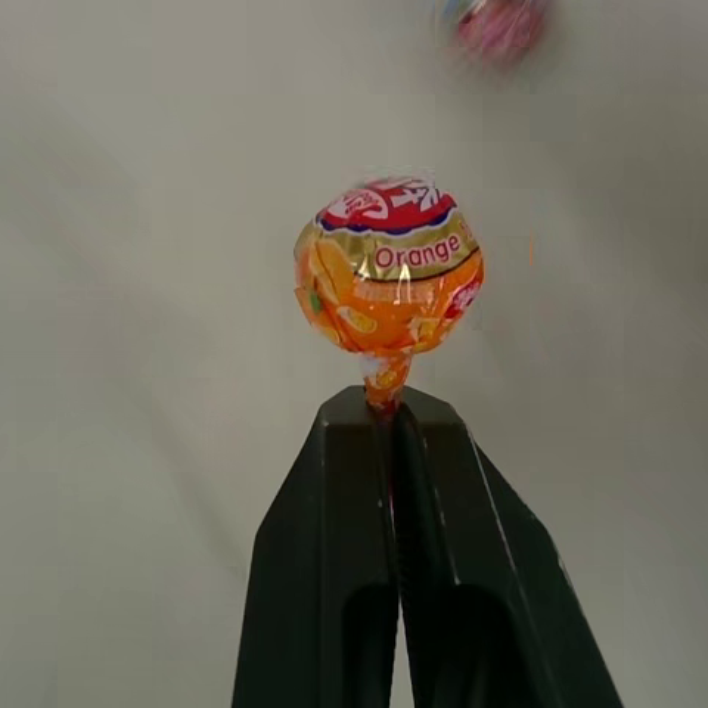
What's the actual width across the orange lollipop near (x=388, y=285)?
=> 1.1 inches
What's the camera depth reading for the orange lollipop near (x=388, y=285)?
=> 3.1 inches
